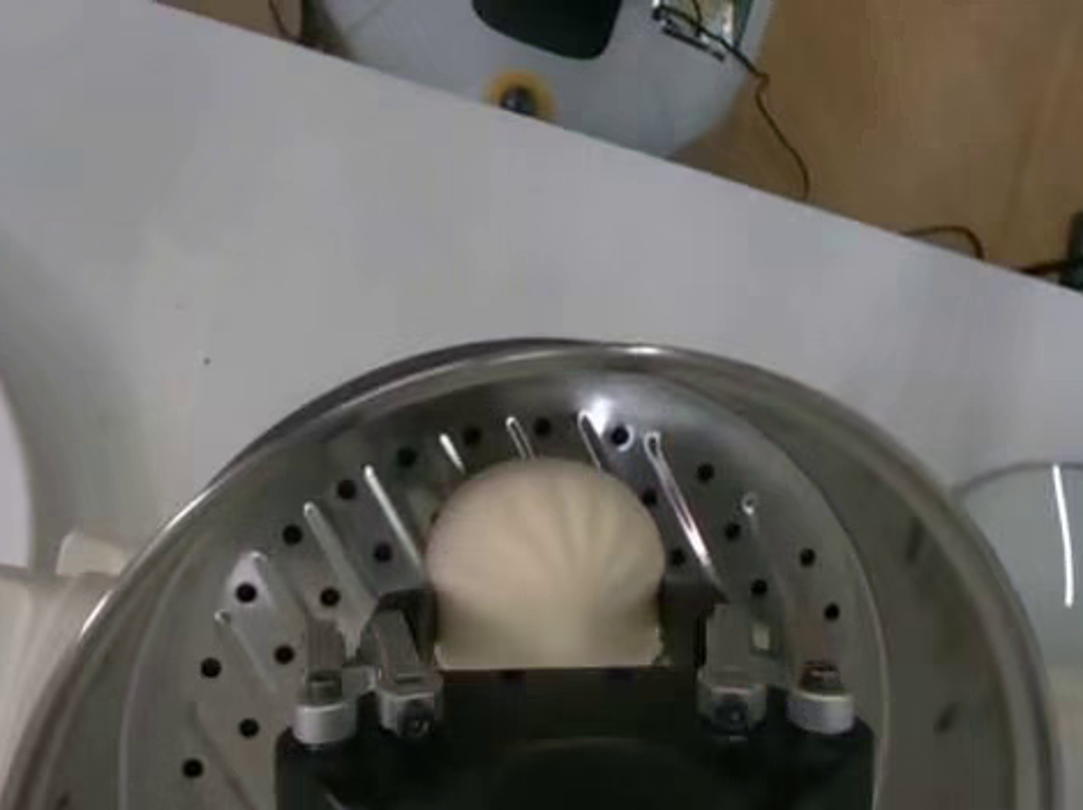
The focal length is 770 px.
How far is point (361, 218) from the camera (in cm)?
38.8
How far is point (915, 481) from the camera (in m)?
0.21
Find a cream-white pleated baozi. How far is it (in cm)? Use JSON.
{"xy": [543, 561], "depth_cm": 23.0}
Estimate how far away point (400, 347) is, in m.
0.40
